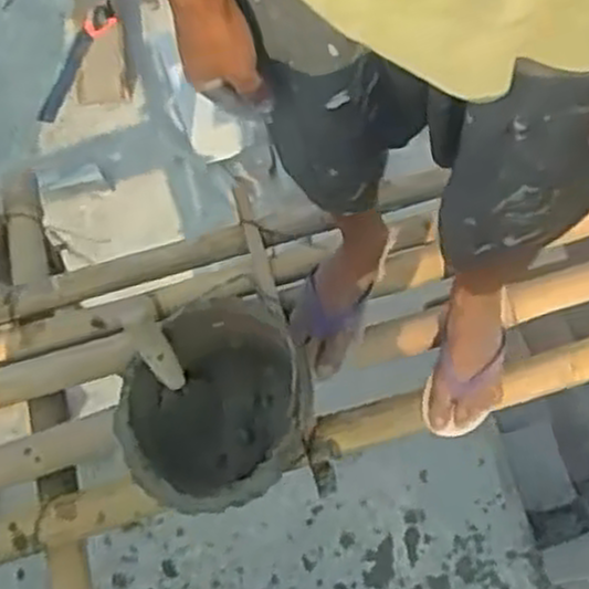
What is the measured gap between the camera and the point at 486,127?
0.69 m

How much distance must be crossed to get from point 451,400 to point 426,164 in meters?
0.35

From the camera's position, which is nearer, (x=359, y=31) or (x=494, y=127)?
(x=359, y=31)

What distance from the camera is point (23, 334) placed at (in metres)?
1.40

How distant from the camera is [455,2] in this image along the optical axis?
0.55 metres

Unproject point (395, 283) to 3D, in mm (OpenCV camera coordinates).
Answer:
(160, -20, 1360)

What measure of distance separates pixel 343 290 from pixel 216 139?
1.62m

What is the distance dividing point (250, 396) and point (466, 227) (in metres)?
0.53

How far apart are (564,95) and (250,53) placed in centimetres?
25.4

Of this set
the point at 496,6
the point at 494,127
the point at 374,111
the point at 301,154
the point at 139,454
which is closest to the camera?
the point at 496,6

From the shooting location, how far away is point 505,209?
794mm

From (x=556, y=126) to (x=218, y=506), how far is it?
0.65 meters

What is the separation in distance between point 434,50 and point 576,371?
0.85m

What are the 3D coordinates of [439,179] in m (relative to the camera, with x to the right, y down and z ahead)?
(0.232, -0.184, 1.358)

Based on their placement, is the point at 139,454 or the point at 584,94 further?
the point at 139,454

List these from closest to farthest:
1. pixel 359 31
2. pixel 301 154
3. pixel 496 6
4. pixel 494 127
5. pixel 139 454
pixel 496 6, pixel 359 31, pixel 494 127, pixel 301 154, pixel 139 454

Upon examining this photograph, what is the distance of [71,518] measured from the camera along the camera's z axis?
4.208 feet

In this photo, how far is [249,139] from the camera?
2.78 meters

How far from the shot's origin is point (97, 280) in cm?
143.8

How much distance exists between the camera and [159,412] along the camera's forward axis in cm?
122.7

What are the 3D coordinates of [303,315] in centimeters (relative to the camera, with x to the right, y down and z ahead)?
(1.7, 2.8, 133.0)

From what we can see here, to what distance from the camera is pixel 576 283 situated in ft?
4.55

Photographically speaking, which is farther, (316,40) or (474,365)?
(474,365)
